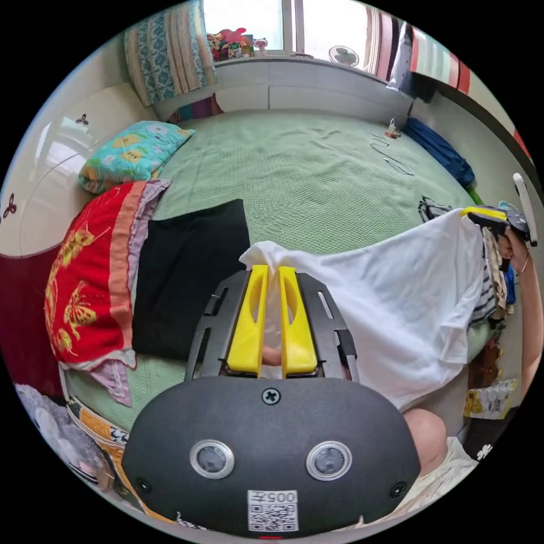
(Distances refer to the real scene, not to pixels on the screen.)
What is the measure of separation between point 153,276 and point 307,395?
315 mm

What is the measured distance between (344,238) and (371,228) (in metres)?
0.08

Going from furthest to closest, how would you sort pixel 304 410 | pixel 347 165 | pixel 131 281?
pixel 347 165
pixel 131 281
pixel 304 410

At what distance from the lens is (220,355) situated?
6.4 cm

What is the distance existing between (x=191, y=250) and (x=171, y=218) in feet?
0.38

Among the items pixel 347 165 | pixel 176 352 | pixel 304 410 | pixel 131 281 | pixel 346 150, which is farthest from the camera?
pixel 346 150

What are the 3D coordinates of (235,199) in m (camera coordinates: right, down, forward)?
(-0.084, -0.165, 0.322)

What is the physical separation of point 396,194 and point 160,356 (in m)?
0.70

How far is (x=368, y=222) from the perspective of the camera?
0.30 metres

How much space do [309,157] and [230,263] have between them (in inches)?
16.25

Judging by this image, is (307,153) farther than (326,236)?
Yes

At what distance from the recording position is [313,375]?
62 mm

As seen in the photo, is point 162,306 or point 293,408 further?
point 162,306

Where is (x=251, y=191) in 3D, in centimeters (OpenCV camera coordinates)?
(-5.4, -20.1, 35.2)

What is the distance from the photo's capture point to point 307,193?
0.34 m

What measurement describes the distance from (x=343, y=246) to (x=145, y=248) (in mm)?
399

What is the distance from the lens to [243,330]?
7.6 centimetres

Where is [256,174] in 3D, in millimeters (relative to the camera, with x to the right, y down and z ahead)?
(-46, -272, 382)

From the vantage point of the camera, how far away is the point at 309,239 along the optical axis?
28.7cm

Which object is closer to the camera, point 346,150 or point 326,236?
point 326,236

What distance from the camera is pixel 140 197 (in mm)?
306

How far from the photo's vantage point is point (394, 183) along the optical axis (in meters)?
0.37

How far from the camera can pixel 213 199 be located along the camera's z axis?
35.0 centimetres
